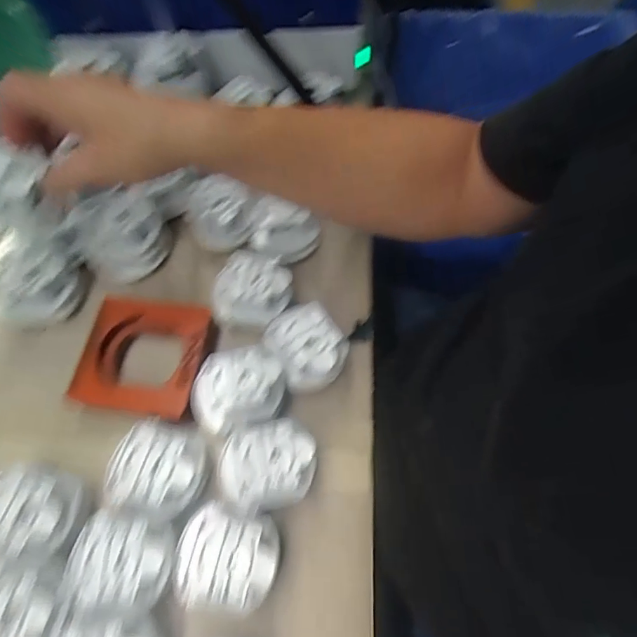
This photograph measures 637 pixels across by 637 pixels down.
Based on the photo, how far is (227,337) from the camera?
15.76 inches

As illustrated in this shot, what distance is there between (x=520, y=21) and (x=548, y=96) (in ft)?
2.428

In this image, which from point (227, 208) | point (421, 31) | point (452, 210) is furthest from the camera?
point (421, 31)

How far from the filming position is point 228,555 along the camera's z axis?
0.958 feet

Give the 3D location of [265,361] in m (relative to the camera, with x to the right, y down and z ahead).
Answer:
(-0.042, 0.034, 0.351)

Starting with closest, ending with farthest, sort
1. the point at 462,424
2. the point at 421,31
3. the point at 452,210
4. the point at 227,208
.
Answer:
the point at 462,424
the point at 452,210
the point at 227,208
the point at 421,31

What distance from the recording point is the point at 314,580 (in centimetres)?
32.4

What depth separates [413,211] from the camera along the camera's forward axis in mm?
358

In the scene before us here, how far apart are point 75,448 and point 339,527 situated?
22.9 centimetres

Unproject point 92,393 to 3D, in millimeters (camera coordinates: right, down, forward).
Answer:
(-185, 61, 363)

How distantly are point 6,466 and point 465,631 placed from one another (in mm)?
355

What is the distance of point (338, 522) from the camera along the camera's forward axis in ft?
1.122

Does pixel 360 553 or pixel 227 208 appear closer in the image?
pixel 360 553

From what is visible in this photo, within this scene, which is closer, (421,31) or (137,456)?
(137,456)

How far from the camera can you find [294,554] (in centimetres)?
33.1

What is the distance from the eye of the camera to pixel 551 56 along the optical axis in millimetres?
898

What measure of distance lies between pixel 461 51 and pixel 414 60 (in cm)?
12.3

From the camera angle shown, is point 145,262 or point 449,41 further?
point 449,41

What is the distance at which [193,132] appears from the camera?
0.292 metres

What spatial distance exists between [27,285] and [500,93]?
95.0 centimetres

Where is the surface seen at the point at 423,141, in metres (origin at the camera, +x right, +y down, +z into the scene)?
(0.078, -0.131, 0.329)

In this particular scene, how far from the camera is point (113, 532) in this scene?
29.5cm

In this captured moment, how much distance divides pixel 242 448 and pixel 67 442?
167mm
